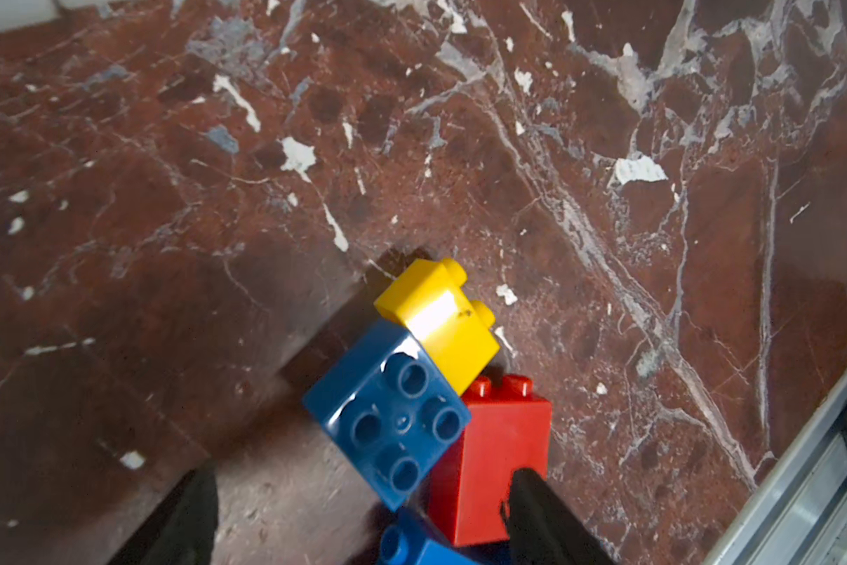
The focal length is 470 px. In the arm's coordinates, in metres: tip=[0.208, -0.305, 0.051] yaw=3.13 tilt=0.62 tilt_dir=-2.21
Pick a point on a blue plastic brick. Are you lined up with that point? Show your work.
Blue plastic brick: pixel (385, 405)
Going straight down, the gripper lands at: (326, 448)
Offset right in the image ≈ 0.016 m
Offset up in the image ≈ 0.007 m
Image right, in the arm's axes = (cos(yaw), sin(yaw)) = (cos(3.13), sin(3.13)) = (-1.000, 0.012)
Image up, in the arm's axes = (-sin(yaw), cos(yaw)) = (-0.012, -1.000)
Move = offset right · image right + offset up · image up = 0.016 · (-1.000, 0.012) + 0.007 · (-0.012, -1.000) = (-0.016, -0.007) m
Goal = tip + move = (0.208, -0.305) + (-0.016, -0.007) = (0.192, -0.312) m
Length of the move = √((-0.016)² + (-0.007)²) = 0.017 m
Lined up (within 0.02 m)? 0.017 < 0.02, so yes
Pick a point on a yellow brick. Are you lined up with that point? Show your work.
Yellow brick: pixel (422, 302)
Going straight down, the gripper lands at: (326, 448)
Offset right in the image ≈ 0.028 m
Offset up in the image ≈ 0.031 m
Image right, in the arm's axes = (cos(yaw), sin(yaw)) = (cos(3.13), sin(3.13)) = (-1.000, 0.012)
Image up, in the arm's axes = (-sin(yaw), cos(yaw)) = (-0.012, -1.000)
Move = offset right · image right + offset up · image up = 0.028 · (-1.000, 0.012) + 0.031 · (-0.012, -1.000) = (-0.028, -0.031) m
Goal = tip + move = (0.208, -0.305) + (-0.028, -0.031) = (0.180, -0.336) m
Length of the move = √((-0.028)² + (-0.031)²) = 0.042 m
Lined up (within 0.02 m)? 0.042 ≥ 0.02, so no
